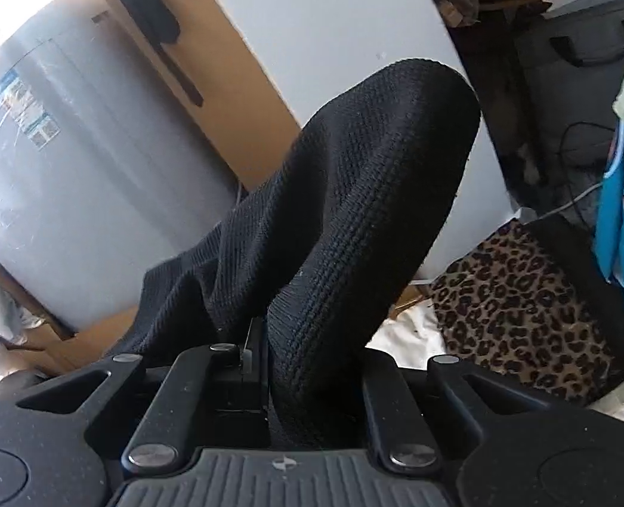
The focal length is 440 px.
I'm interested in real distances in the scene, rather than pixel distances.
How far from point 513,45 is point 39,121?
806 millimetres

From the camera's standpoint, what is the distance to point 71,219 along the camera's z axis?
73.0cm

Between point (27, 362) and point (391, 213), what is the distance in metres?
1.147

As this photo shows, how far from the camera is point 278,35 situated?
500 mm

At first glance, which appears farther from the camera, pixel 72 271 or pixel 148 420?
pixel 72 271

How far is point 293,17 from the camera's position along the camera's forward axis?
487 millimetres

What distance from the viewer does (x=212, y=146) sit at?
0.971 meters

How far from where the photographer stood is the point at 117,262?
80.1 centimetres

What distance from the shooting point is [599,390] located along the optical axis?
44.8 centimetres

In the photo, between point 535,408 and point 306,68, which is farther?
point 306,68

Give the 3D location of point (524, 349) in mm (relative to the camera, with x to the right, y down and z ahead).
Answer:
(270, 125, 510)

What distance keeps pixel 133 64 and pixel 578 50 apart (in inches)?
34.18

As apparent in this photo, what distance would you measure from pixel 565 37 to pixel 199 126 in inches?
29.79

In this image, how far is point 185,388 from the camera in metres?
0.075

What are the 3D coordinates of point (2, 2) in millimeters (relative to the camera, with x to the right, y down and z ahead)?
(-722, -580, 728)

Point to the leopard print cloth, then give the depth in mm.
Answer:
[518, 312], 544 mm

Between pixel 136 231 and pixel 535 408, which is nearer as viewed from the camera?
pixel 535 408

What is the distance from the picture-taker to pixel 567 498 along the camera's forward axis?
46 millimetres
